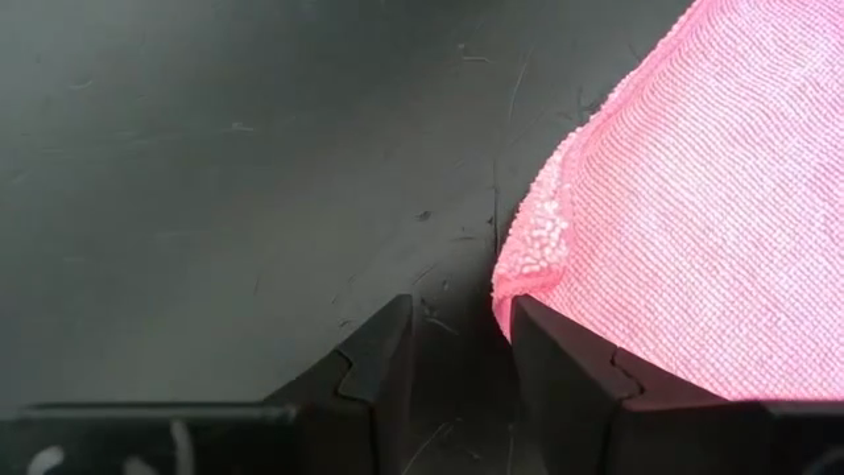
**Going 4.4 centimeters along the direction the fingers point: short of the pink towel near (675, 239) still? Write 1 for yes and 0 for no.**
0

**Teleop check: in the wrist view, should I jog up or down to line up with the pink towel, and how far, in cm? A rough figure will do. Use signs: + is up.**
1

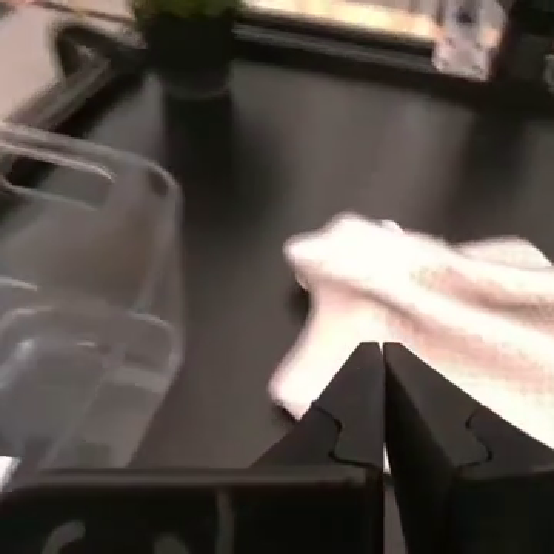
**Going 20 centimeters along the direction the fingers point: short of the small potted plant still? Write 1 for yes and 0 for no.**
1

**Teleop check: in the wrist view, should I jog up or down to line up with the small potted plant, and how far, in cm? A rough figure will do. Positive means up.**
11

